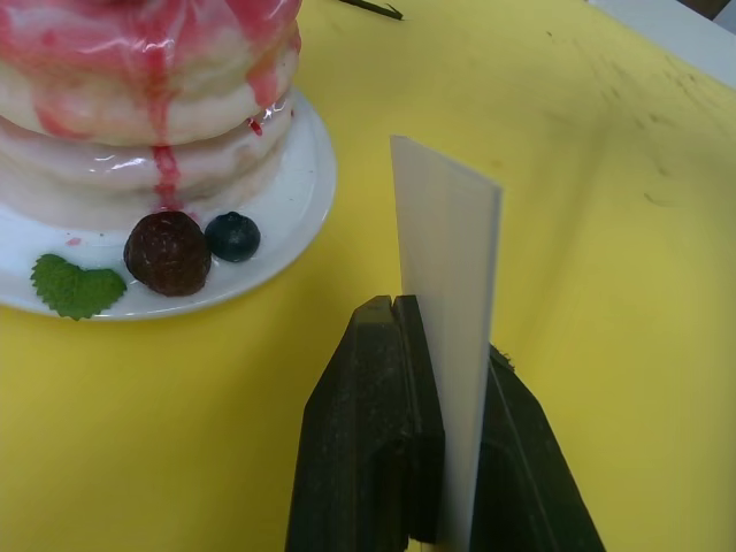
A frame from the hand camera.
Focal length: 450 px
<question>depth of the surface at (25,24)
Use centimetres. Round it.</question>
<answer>around 7 centimetres</answer>
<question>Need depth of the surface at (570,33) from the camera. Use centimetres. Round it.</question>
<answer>around 31 centimetres</answer>
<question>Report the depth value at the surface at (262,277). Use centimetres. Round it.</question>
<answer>around 11 centimetres</answer>
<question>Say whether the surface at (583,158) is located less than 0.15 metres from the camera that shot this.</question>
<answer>no</answer>
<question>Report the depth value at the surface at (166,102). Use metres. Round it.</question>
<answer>around 0.08 metres</answer>
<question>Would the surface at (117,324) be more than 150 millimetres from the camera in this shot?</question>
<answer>no</answer>
